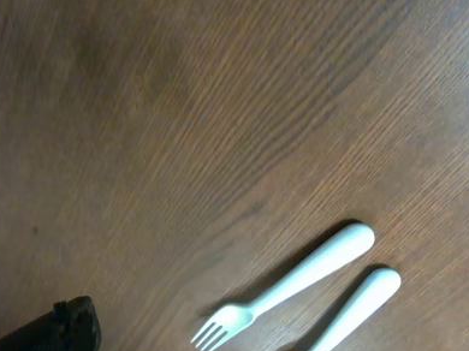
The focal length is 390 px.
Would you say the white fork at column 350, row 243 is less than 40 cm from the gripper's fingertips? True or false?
True
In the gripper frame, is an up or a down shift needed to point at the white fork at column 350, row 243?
Down
